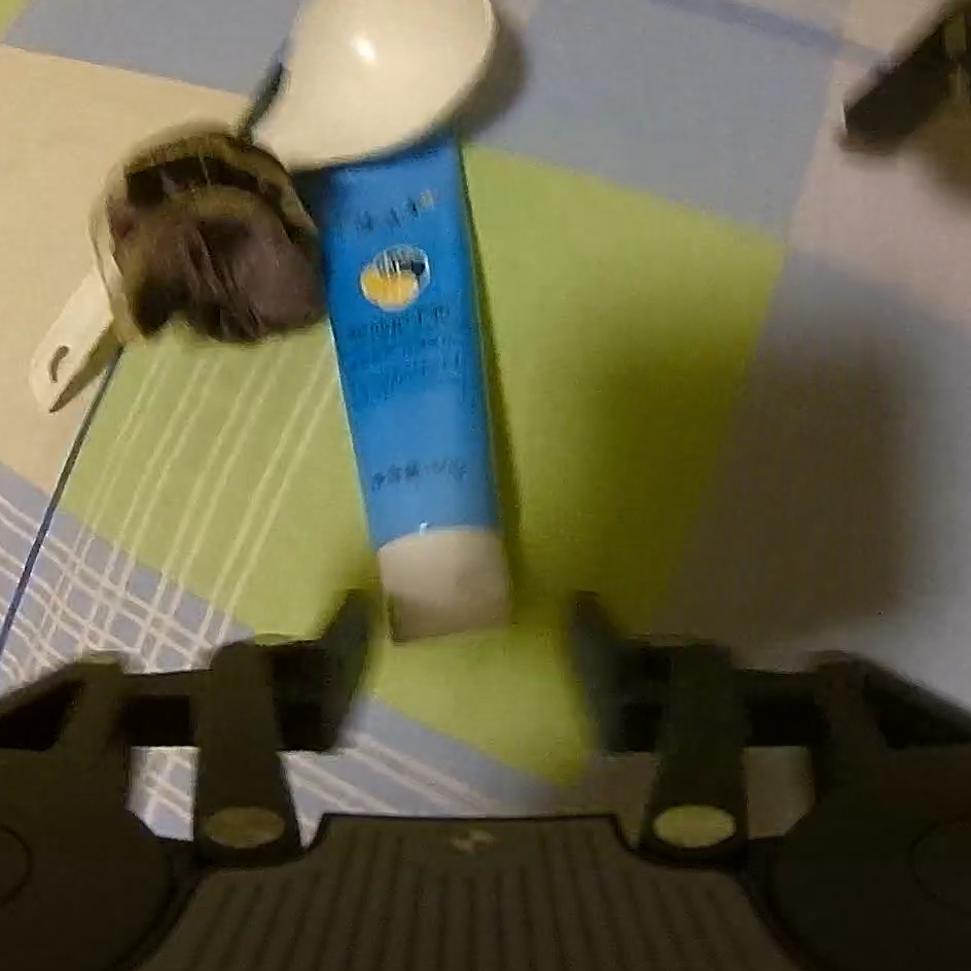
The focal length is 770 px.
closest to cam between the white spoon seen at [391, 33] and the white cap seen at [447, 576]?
Depth-wise, of the white spoon seen at [391, 33] and the white cap seen at [447, 576], the nearer is the white cap.
